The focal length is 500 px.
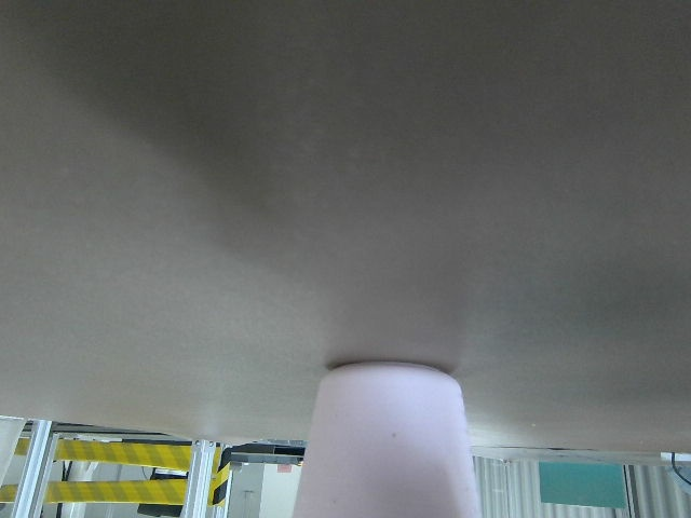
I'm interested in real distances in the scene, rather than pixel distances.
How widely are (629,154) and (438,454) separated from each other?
0.440 ft

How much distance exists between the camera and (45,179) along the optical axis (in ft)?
0.25

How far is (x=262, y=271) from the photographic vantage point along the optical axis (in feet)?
0.35

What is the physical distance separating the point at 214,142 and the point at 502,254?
5.6 centimetres

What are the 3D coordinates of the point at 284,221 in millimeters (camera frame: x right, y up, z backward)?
(-10, 7, -85)

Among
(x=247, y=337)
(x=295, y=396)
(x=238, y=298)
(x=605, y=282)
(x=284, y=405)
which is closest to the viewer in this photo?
(x=605, y=282)

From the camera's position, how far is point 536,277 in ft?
0.34

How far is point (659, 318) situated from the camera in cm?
12.5

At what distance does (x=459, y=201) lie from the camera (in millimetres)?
76

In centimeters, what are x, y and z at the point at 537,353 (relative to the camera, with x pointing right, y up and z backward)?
(6.2, -3.0, -16.4)

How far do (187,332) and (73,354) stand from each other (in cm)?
8.0

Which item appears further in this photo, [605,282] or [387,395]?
[387,395]

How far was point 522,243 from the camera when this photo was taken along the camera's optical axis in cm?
8.8

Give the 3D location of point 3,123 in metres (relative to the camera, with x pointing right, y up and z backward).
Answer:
(-0.044, 0.018, -0.064)

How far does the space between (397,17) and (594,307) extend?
9.6 centimetres

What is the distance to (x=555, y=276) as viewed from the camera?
0.334 ft

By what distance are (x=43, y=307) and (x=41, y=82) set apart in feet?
0.35

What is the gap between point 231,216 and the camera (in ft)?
0.28

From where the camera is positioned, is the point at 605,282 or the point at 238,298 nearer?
the point at 605,282

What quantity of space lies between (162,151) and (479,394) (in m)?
0.22

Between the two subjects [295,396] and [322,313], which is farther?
[295,396]

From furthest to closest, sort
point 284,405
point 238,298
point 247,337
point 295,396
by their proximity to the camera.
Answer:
point 284,405 > point 295,396 > point 247,337 > point 238,298

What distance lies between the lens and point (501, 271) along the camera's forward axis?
10.1cm
